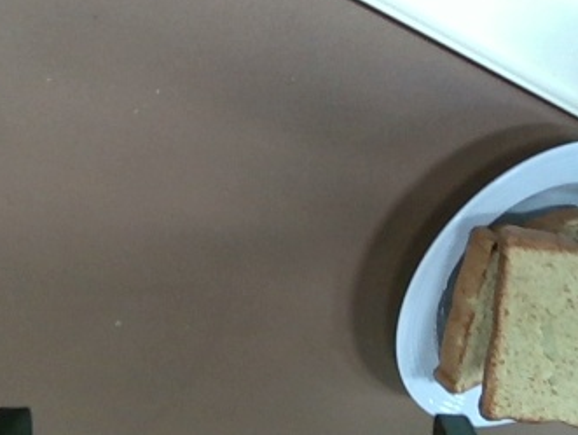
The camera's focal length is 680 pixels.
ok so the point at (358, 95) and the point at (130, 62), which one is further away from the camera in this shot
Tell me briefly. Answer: The point at (358, 95) lies farther out.
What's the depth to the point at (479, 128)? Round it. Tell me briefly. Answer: Maybe 16 inches.
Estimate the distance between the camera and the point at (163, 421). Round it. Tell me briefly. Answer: About 17 inches from the camera.
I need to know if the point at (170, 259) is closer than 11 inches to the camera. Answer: no
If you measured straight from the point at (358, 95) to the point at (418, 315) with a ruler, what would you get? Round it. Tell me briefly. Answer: They're about 6 inches apart.
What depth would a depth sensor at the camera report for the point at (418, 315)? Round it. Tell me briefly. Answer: About 16 inches.
